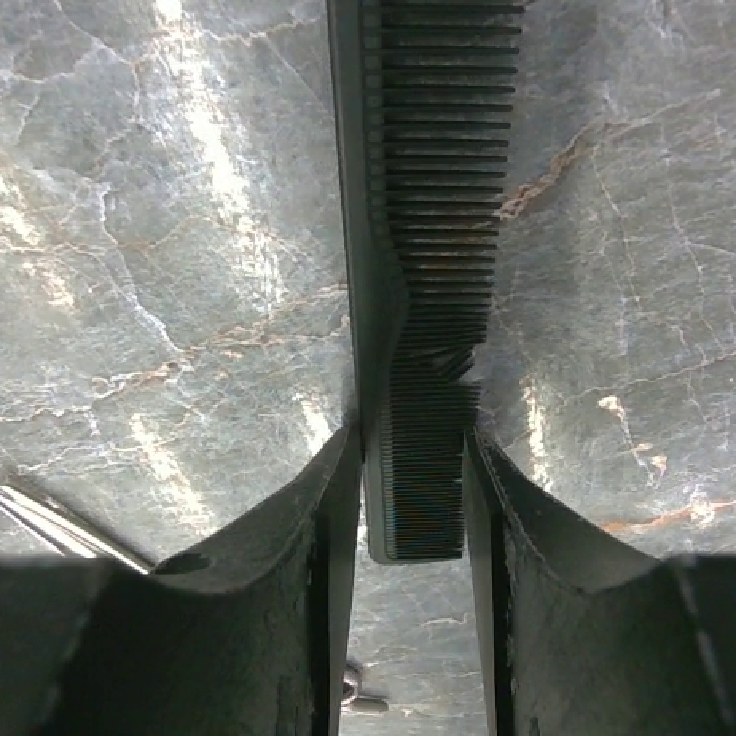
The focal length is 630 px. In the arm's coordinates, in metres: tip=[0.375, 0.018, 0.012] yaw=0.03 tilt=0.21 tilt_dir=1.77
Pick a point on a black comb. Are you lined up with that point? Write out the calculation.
Black comb: at (421, 42)
Spot straight below the gripper: (412, 442)
Offset right in the image ~ 0.003 m
Offset up in the image ~ 0.088 m
Image right, in the arm's axes = (cos(yaw), sin(yaw)) = (cos(0.03), sin(0.03)) = (1.000, 0.030)
Image up, in the arm's axes = (-sin(yaw), cos(yaw)) = (-0.030, 1.000)
Move = offset right * image right + offset up * image up = 0.003 * (1.000, 0.030) + 0.088 * (-0.030, 1.000) = (0.000, 0.088) m
New position = tip + move = (0.375, 0.018) + (0.000, 0.088) = (0.375, 0.106) m
Distance to move = sqrt(0.000**2 + 0.088**2) = 0.088 m
Lined up (within 0.02 m)? 0.088 >= 0.02, so no
